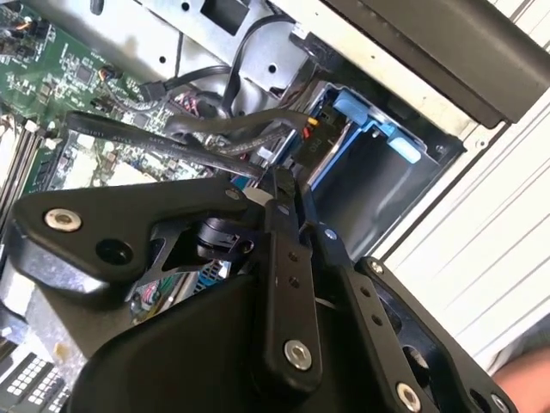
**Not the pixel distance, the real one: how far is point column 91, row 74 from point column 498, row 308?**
47.6 centimetres.

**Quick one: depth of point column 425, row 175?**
17.5 centimetres.

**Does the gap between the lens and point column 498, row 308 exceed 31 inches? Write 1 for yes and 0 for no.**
0

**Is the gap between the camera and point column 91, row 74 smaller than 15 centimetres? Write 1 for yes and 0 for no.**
0

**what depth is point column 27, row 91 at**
29.7 centimetres.

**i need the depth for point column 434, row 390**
8.6 centimetres.

